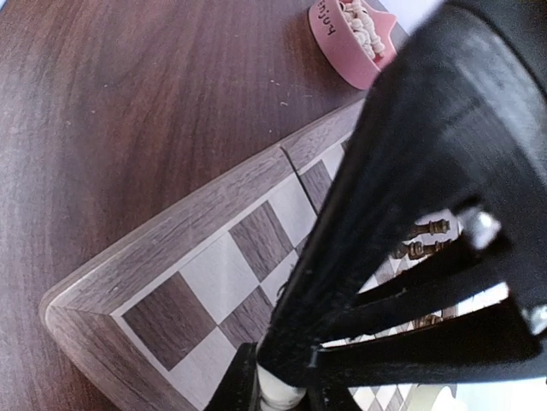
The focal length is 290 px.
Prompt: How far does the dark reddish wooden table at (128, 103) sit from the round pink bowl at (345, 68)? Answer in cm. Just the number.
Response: 22.1

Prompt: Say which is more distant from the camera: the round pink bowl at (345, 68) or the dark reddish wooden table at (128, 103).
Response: round pink bowl

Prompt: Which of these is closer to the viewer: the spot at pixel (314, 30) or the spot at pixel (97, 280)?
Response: spot at pixel (97, 280)

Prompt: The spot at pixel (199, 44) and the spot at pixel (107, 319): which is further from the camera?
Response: spot at pixel (199, 44)

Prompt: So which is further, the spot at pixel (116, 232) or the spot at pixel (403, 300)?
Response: spot at pixel (116, 232)

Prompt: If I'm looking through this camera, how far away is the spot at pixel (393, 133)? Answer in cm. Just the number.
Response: 2.8

